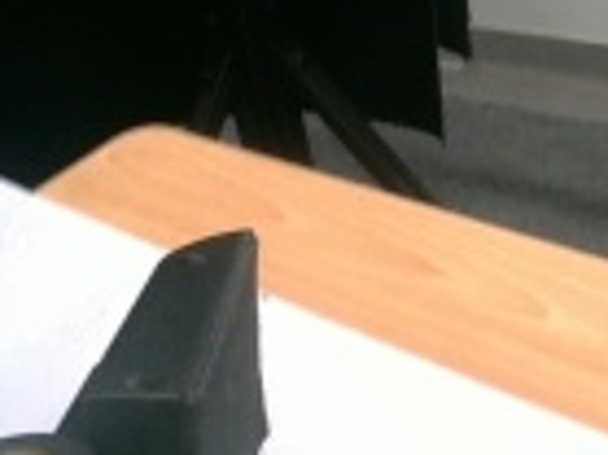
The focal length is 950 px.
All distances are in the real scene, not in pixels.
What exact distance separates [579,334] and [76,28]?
0.869m

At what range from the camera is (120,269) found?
1.342 ft

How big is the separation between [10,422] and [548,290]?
20.8 cm

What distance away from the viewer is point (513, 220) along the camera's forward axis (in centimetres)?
147.2

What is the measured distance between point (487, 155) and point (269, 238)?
124.8 cm

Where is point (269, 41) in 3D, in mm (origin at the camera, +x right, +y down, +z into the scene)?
(-46, -258, 1336)

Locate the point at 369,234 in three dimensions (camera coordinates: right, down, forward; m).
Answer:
(0.030, 0.003, 0.425)

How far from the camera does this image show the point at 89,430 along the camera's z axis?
2.87 inches

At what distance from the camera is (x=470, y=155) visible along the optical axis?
1642 millimetres

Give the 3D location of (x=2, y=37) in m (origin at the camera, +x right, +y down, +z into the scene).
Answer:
(-0.309, -0.195, 1.007)

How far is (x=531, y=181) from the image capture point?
60.88 inches

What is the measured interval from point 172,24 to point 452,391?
39.39 inches

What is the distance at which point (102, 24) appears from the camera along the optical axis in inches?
44.38

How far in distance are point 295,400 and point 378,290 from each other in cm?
8.0

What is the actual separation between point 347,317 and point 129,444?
0.312 meters

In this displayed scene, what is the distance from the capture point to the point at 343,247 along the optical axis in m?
0.421

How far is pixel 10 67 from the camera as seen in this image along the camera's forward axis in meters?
1.024

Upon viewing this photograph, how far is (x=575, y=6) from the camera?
5.616 ft
